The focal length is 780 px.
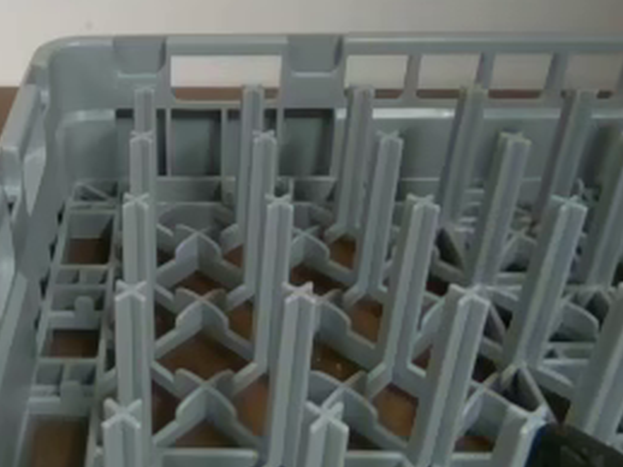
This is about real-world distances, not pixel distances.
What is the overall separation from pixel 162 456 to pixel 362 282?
5.53 inches

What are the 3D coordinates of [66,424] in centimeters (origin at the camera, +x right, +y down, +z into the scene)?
(-9.7, 7.7, 30.4)

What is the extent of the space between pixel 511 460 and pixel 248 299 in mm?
175

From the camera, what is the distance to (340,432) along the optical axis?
0.207 metres

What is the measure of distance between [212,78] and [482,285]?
8.58 inches

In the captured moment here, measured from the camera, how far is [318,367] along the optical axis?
1.156ft

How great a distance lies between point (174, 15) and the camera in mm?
577

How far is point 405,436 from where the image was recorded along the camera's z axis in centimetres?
32.9

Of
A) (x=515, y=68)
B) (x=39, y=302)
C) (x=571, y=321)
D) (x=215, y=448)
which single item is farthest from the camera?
(x=515, y=68)

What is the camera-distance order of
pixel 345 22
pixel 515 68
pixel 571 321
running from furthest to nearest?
1. pixel 345 22
2. pixel 515 68
3. pixel 571 321

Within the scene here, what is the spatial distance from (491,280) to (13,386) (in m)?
0.230

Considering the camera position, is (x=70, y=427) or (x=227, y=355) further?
(x=227, y=355)

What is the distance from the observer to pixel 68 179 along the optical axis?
16.92 inches

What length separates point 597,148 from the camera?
0.490 metres

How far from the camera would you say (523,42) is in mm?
451

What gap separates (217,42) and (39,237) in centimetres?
14.9

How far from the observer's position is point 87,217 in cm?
41.6

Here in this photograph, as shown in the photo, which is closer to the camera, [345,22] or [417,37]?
[417,37]

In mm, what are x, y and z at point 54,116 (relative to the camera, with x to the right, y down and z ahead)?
(-135, -61, 395)

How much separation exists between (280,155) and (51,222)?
0.482 feet

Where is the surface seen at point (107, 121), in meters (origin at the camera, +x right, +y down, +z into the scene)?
(-0.116, -0.064, 0.433)

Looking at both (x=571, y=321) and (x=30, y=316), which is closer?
(x=30, y=316)

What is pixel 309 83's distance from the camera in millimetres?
441
